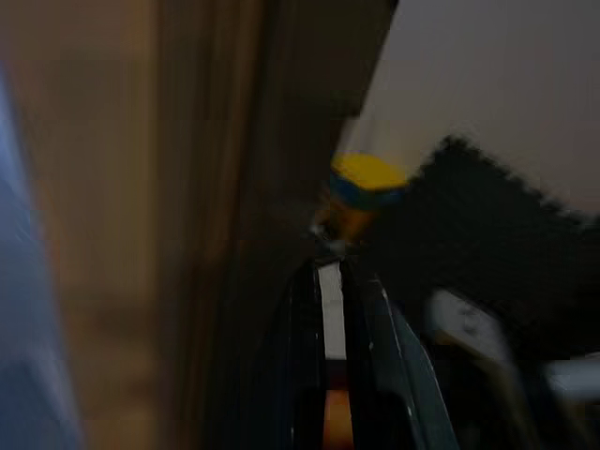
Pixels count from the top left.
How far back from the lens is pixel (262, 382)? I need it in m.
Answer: 0.073m
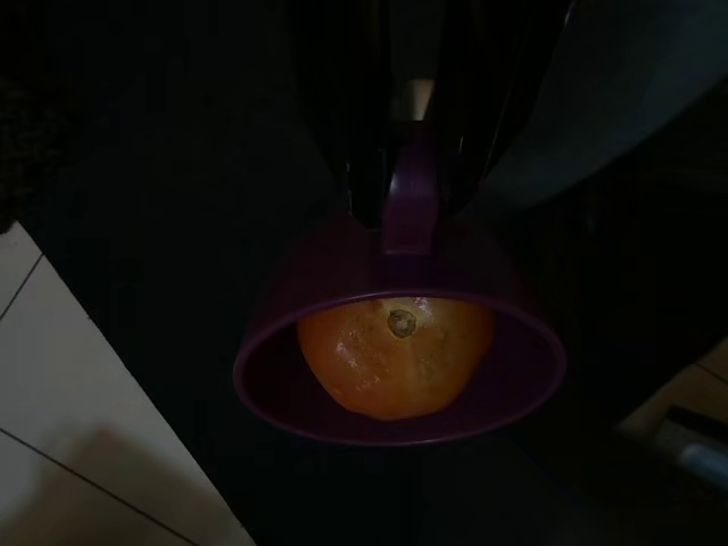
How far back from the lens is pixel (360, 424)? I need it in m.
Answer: 0.151m
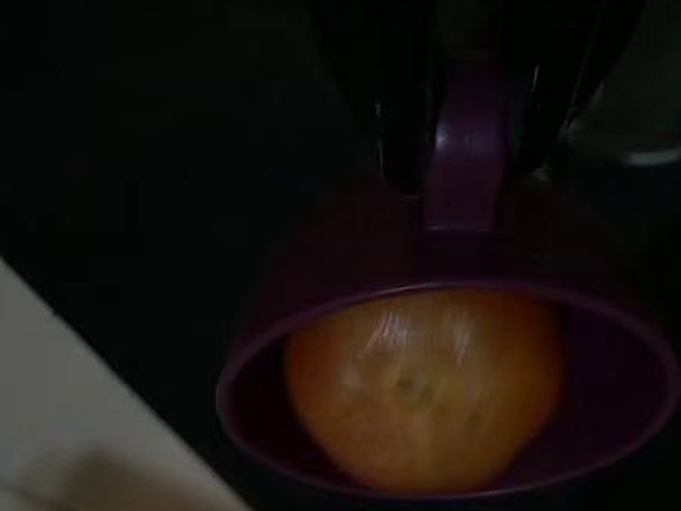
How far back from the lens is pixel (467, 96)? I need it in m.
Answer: 0.079m
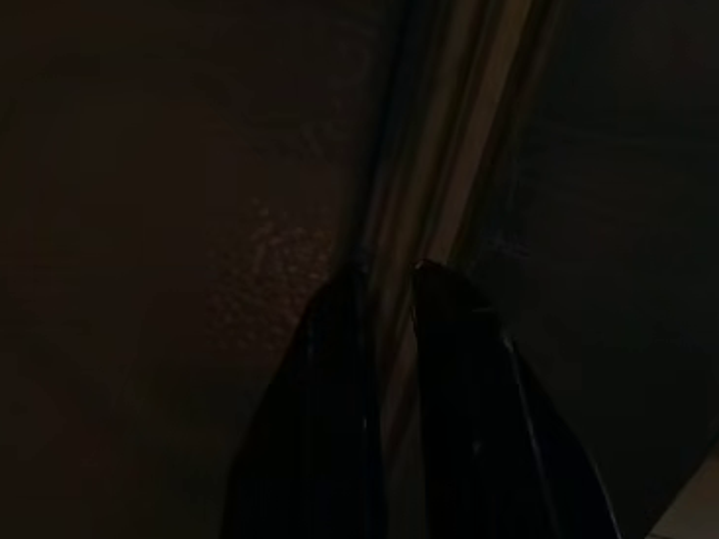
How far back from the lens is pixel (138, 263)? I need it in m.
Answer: 0.117m
